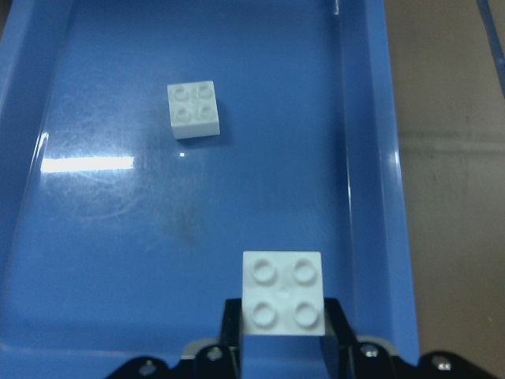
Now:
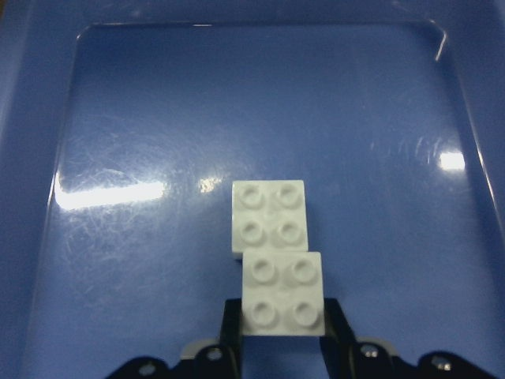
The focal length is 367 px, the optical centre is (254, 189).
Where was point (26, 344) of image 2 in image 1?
[31, 166]
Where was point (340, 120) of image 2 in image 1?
[253, 51]
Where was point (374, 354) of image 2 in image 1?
on the gripper
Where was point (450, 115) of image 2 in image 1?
[329, 54]
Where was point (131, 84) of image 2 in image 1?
[113, 15]
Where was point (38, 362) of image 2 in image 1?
[38, 177]
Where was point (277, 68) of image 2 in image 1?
[216, 13]
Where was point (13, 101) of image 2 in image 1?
[33, 15]
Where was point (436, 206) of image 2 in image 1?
[307, 109]
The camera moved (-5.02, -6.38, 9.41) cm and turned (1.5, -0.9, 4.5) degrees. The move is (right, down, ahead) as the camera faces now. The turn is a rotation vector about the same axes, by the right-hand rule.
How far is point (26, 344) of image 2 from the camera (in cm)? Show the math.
Same point in image 1: (31, 166)
Lens distortion: small
With the camera's turn undone = (31, 166) rotated by (-1.5, 0.9, -4.5) degrees = (38, 193)
Shift in y = 193 - 344 = -151 px
Pixels from centre = 193 - 189 = 4 px
Depth = (focal length * move down - pixels from centre * move ahead) / shift = (367 * (-6.38) - 4 * 9.41) / (-151) = (-2341.46 - 37.64) / (-151) = -2379.1 / (-151) = 15.8 cm
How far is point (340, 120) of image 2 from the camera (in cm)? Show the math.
Same point in image 1: (253, 51)
Lens distortion: small
With the camera's turn undone = (253, 51) rotated by (-1.5, 0.9, -4.5) degrees = (248, 62)
Shift in x = 248 - 340 = -92 px
Pixels from centre = 248 - 254 = -6 px
Depth = (focal length * move right - pixels from centre * move ahead) / shift = (367 * (-5.02) - (-6) * 9.41) / (-92) = (-1842.34 - (-56.46)) / (-92) = -1785.88 / (-92) = 19.4 cm
